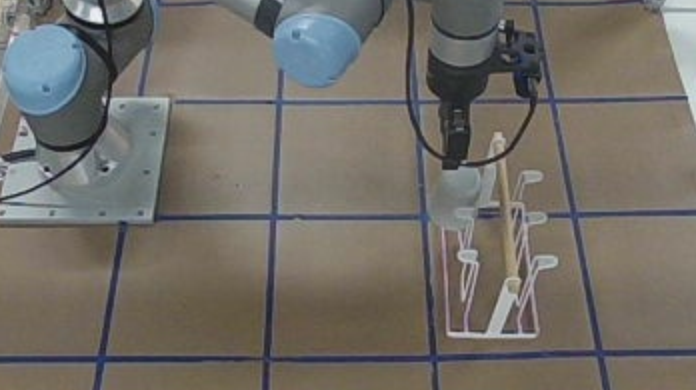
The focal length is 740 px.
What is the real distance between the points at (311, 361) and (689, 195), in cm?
66.5
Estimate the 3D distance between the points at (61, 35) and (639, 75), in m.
0.968
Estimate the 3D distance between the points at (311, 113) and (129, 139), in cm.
31.0
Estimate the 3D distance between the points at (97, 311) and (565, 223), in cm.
73.4
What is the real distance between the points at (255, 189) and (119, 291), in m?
0.268
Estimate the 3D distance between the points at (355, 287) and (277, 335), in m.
0.139
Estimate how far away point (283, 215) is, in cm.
118.3
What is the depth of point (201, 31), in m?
1.383
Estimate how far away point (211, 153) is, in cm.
124.7
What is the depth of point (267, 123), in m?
1.273
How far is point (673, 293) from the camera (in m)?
1.105
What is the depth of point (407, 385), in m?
1.039
